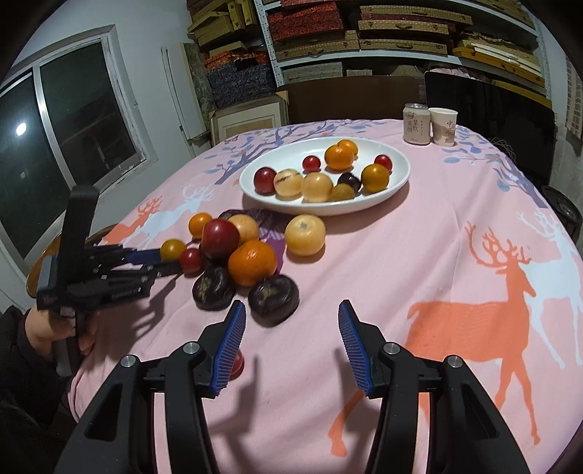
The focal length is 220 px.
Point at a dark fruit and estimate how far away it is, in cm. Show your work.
Location: (273, 299)
Endpoints: (254, 313), (296, 284)
Apparent span = sqrt((296 - 254)**2 + (313 - 284)**2) = 51 px
Physical span ~ 4.1 cm
Depth = focal length * physical span / apparent span = 220 * 4.1 / 51 = 17.7 cm
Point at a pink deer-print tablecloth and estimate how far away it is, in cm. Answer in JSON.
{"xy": [456, 255], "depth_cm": 16.8}
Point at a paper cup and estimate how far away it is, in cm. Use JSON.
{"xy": [443, 126], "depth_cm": 35.7}
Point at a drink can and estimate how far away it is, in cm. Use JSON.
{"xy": [415, 123], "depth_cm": 37.5}
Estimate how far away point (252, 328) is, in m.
0.178
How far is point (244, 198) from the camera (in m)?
0.343
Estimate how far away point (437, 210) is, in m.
0.232
